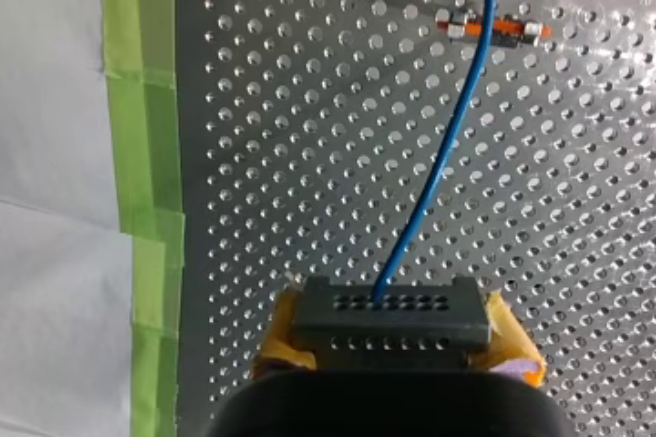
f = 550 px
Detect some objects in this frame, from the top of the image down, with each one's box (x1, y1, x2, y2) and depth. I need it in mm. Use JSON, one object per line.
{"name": "green tape", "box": [104, 0, 184, 437], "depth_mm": 375}
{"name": "orange cable connector", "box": [437, 18, 552, 38], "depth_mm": 341}

